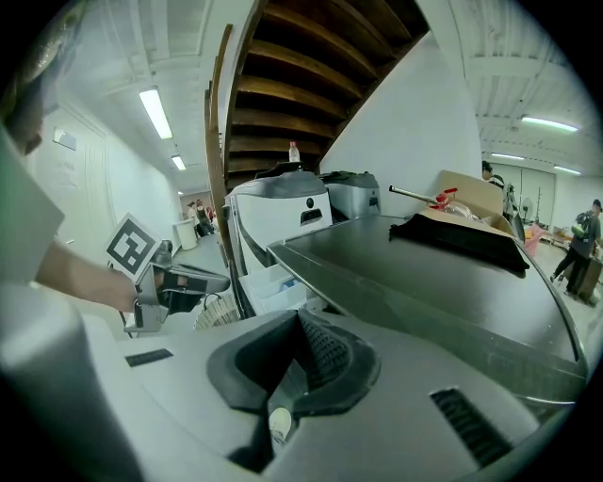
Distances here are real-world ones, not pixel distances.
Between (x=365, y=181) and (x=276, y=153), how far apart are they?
1014 millimetres

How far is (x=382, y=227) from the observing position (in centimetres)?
42.4

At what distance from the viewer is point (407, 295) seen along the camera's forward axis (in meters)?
0.143

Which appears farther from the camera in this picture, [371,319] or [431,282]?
[431,282]

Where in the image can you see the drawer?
(268, 283)

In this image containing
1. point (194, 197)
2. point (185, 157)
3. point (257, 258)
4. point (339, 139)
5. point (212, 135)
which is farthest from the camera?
point (194, 197)

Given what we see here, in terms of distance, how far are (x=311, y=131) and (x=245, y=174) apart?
891mm

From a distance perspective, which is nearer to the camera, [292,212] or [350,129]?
[292,212]

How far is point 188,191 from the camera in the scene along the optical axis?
11.751 ft

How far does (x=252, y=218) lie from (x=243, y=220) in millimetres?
80

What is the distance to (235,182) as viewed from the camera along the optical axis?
1530mm

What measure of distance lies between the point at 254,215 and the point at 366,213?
0.877 metres

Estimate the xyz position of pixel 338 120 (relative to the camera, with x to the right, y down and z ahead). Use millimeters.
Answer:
(406, -1301, 1258)

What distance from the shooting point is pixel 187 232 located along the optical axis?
3.303 meters

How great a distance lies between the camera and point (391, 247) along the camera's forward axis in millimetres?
279

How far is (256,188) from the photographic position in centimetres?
61.8

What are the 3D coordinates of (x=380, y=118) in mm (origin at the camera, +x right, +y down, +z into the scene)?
(764, -1178, 1027)

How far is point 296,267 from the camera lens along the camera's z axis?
0.797ft
